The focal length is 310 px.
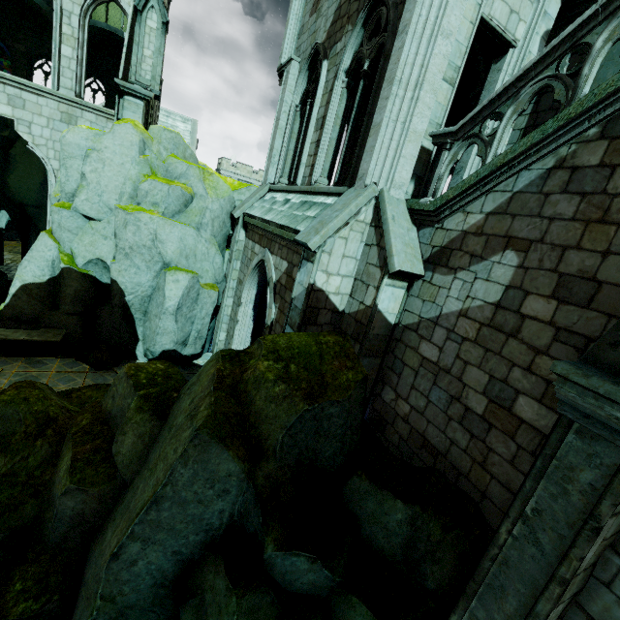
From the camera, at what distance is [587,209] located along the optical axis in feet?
12.7

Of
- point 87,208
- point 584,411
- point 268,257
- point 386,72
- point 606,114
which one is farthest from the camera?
point 87,208

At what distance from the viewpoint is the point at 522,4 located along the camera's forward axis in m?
6.28

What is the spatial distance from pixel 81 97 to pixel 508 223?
1842cm

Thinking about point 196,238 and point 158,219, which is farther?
point 196,238

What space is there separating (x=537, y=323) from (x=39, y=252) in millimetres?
14517

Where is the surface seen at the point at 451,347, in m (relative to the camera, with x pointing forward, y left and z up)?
(5.32, -2.43, -0.64)

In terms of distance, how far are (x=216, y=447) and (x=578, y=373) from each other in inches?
147

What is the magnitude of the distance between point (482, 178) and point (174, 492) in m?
6.32

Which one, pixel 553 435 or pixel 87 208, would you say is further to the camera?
pixel 87 208

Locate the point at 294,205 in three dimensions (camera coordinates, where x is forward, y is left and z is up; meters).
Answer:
(8.95, 0.46, 3.01)

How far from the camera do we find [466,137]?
5.36 meters

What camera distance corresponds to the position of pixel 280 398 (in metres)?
4.54

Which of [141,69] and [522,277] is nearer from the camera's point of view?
[522,277]

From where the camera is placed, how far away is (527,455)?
163 inches

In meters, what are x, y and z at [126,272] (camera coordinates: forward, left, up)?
(10.76, 6.37, 1.29)

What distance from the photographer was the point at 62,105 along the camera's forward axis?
13.7 meters

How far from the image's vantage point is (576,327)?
383 cm

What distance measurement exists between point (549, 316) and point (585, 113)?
2555 mm

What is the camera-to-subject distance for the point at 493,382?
464 centimetres

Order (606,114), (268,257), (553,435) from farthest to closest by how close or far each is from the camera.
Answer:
(268,257), (606,114), (553,435)

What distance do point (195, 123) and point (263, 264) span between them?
43.3 m

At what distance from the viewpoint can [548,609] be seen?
2.52 meters
